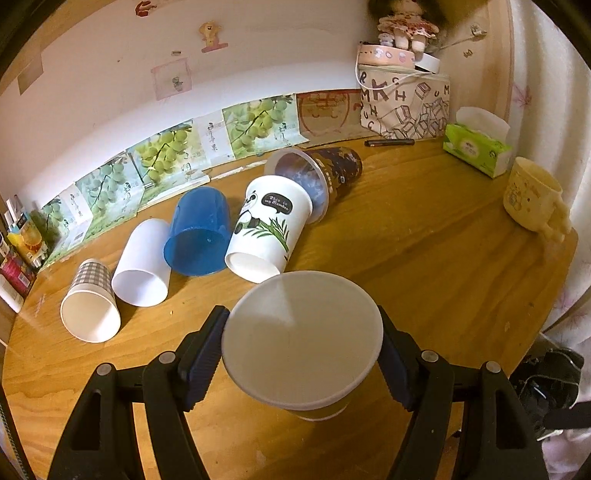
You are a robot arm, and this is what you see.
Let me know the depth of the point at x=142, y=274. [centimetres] Approx. 19.7 cm.
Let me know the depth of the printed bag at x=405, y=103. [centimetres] Approx. 37.9 cm.
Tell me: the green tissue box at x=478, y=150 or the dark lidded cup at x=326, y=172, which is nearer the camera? The dark lidded cup.
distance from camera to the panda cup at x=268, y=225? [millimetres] Approx. 198 mm.
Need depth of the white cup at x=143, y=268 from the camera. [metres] Approx. 0.185 m.
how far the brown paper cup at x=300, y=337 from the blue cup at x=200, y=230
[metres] Approx. 0.154 m.
